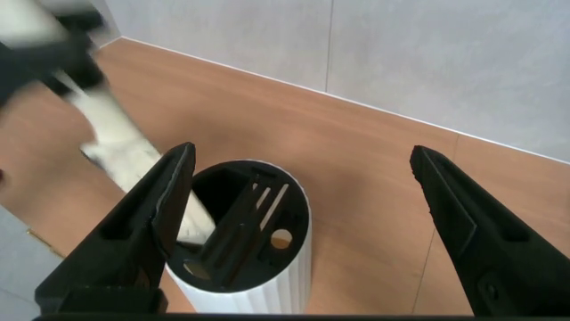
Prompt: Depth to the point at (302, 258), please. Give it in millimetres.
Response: About 271 mm.

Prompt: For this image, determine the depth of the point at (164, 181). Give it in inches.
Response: Estimated at 3.7 in.

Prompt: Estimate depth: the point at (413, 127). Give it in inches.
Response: The camera is 25.3 in from the point at (413, 127).

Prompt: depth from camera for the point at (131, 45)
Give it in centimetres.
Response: The point at (131, 45) sits about 102.8 cm away.

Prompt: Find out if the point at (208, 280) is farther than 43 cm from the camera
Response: No.

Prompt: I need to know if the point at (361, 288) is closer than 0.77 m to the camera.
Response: Yes.

